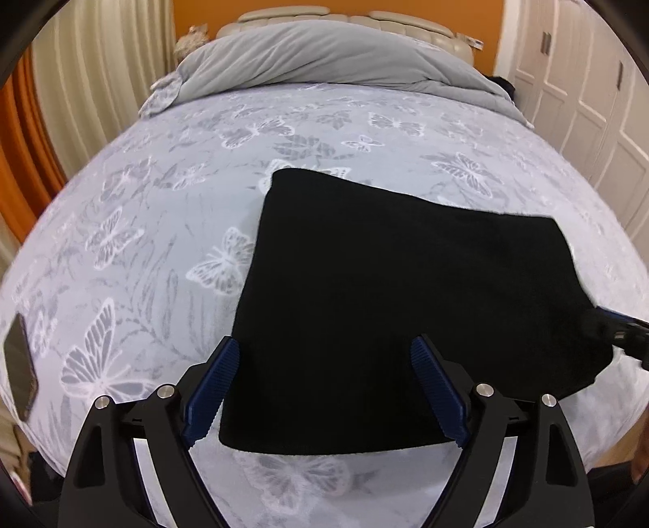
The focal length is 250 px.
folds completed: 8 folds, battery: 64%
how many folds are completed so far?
8 folds have been completed.
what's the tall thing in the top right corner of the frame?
a white wardrobe
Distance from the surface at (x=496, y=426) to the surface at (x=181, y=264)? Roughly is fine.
about 25 cm
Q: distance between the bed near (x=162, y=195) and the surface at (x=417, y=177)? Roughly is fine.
about 35 cm
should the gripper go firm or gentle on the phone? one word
gentle
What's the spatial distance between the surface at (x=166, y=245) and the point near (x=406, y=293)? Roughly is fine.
about 23 cm
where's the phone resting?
on the bed
